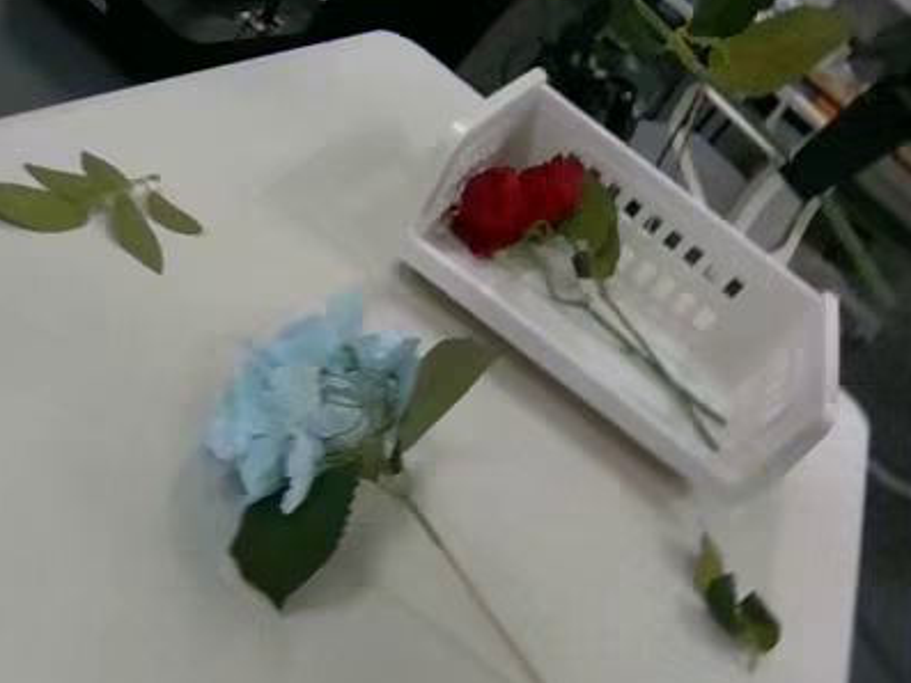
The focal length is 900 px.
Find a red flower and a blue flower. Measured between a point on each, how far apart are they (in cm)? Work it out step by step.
Red flower: at (489, 214), depth ≈ 76.6 cm
Blue flower: at (304, 402), depth ≈ 46.4 cm
Gap across the image ≈ 22.3 cm
Depth gap = 76.6 - 46.4 = 30.2 cm
Straight-line distance = √(gap across the image² + depth gap²) = √(22.3² + 30.2²) = 37.5 cm
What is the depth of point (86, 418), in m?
0.492
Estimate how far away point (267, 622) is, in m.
0.464
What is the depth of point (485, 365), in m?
0.561
